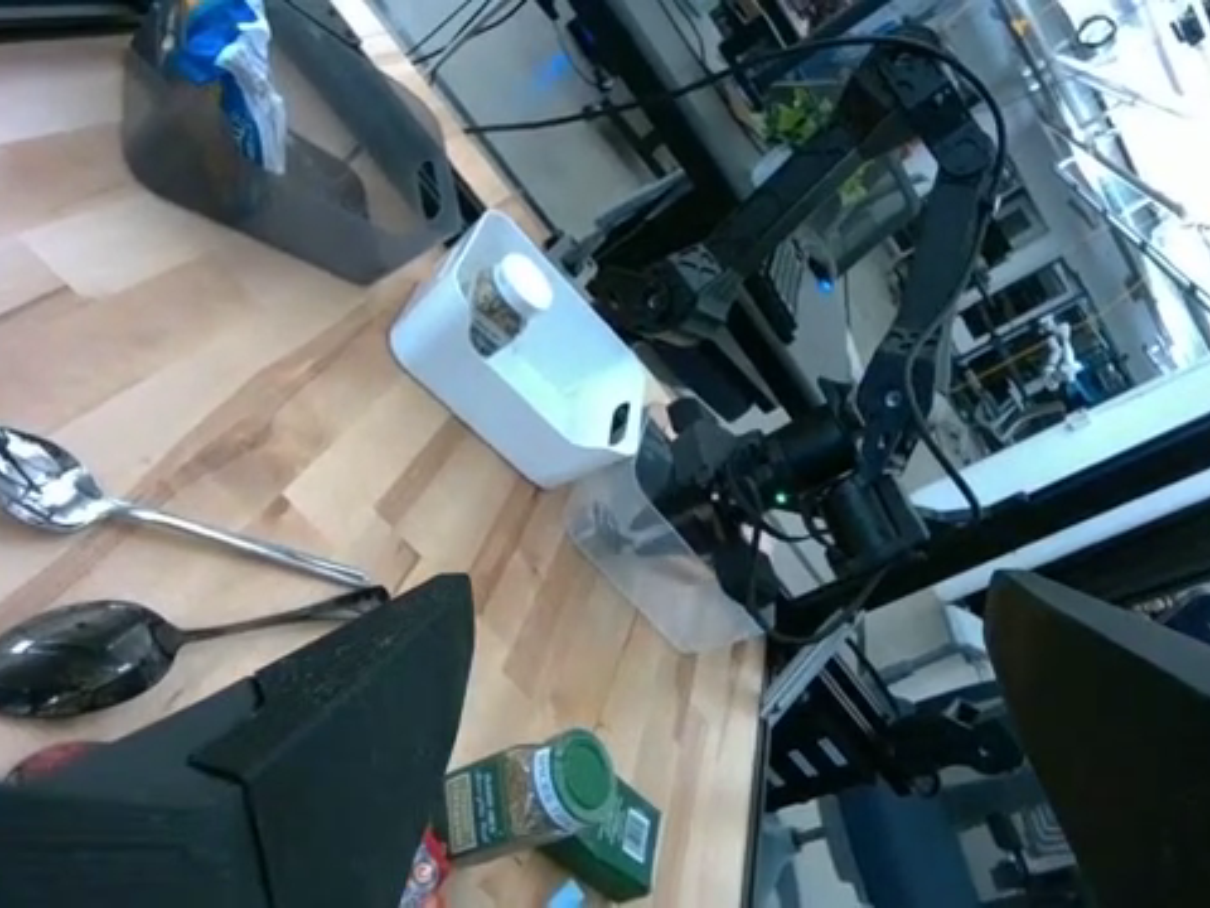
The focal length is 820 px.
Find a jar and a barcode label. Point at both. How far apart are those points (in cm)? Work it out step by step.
Jar: pixel (528, 795), depth ≈ 37.9 cm
Barcode label: pixel (639, 828), depth ≈ 51.7 cm
Offset in the image plane ≈ 9.1 cm
Depth offset = 51.7 - 37.9 = 13.8 cm
Distance = √(offset in the image plane² + depth offset²) = √(9.1² + 13.8²) = 16.5 cm
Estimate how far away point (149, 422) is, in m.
0.41
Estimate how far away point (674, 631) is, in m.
0.70
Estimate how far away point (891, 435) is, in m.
0.60
